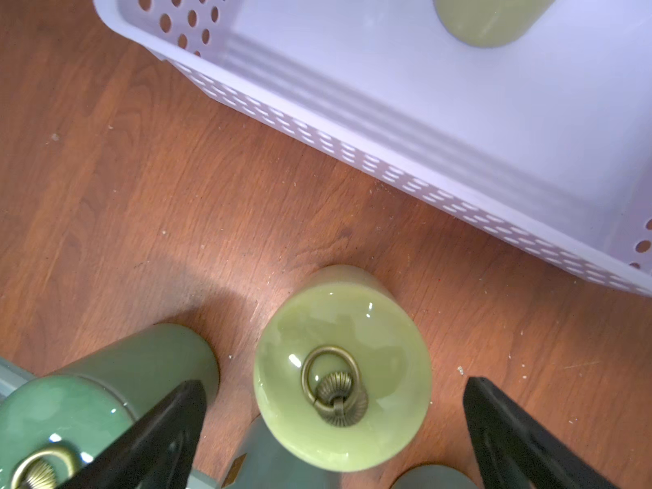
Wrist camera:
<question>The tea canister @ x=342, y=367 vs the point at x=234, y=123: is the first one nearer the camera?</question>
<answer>Yes.</answer>
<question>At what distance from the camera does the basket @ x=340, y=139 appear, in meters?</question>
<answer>Approximately 0.122m.</answer>
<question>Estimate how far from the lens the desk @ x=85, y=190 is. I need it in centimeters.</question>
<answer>21.0cm from the camera.</answer>
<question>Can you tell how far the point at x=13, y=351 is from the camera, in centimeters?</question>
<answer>Around 21.6cm.</answer>
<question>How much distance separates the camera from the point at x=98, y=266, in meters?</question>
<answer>Depth: 0.211m.</answer>
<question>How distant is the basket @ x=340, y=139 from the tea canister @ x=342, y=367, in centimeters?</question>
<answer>Around 9.1cm.</answer>
